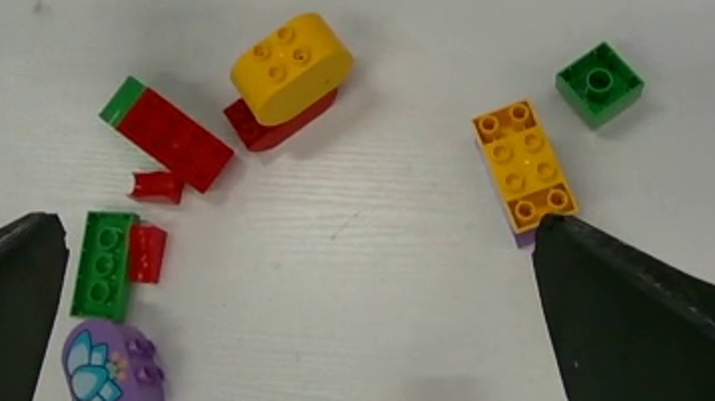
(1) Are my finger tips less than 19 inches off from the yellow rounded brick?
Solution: Yes.
